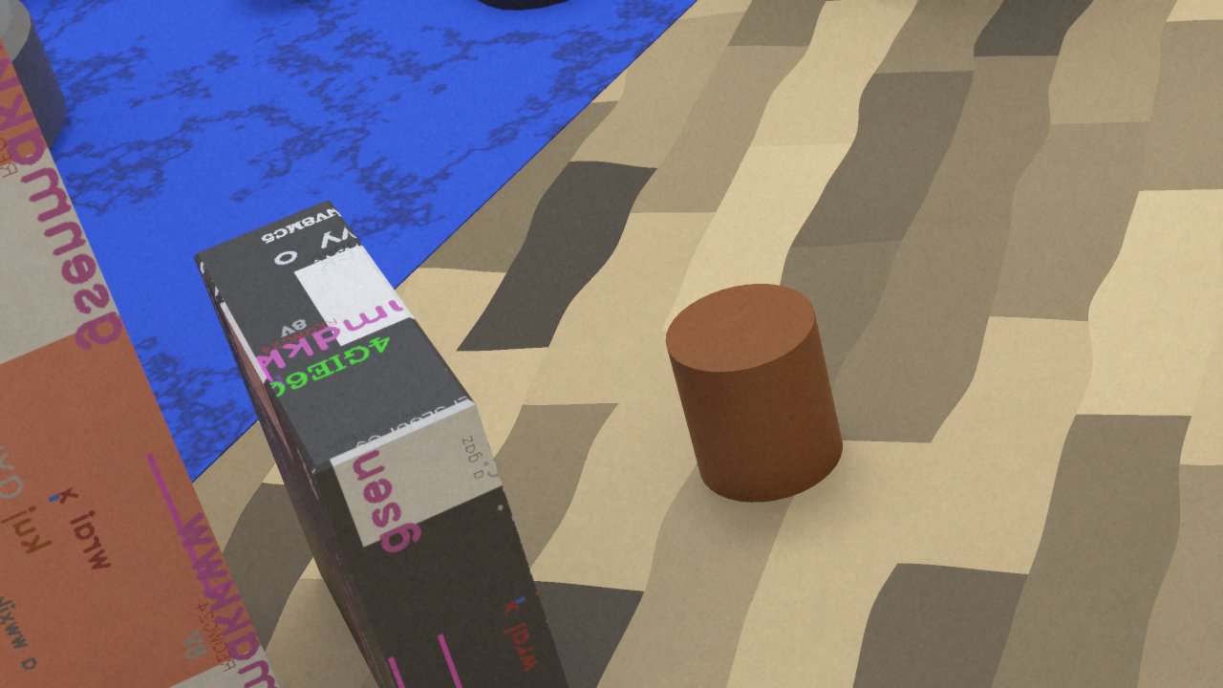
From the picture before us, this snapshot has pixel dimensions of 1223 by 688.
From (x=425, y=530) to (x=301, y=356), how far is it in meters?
0.04

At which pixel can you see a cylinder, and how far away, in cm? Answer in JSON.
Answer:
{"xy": [755, 392], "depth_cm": 38.1}

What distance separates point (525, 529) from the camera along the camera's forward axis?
0.40 metres

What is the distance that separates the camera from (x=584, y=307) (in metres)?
0.46

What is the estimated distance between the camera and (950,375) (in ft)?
1.36

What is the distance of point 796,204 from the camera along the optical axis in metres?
0.48

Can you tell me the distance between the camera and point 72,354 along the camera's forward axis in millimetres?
302

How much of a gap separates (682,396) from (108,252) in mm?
202

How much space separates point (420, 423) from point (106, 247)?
25.2 cm

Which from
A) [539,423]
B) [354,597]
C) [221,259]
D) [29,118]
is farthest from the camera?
[539,423]

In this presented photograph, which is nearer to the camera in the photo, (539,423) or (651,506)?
(651,506)

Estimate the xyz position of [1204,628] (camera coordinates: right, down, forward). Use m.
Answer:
(0.094, 0.045, 0.342)

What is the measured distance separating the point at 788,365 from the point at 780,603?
1.66 inches

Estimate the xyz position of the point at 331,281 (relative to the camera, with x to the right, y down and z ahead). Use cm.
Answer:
(-4.6, -1.0, 34.8)

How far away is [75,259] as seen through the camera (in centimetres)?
29.6

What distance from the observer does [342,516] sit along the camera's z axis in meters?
0.31

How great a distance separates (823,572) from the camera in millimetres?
374

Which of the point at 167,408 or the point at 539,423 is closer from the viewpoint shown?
the point at 539,423
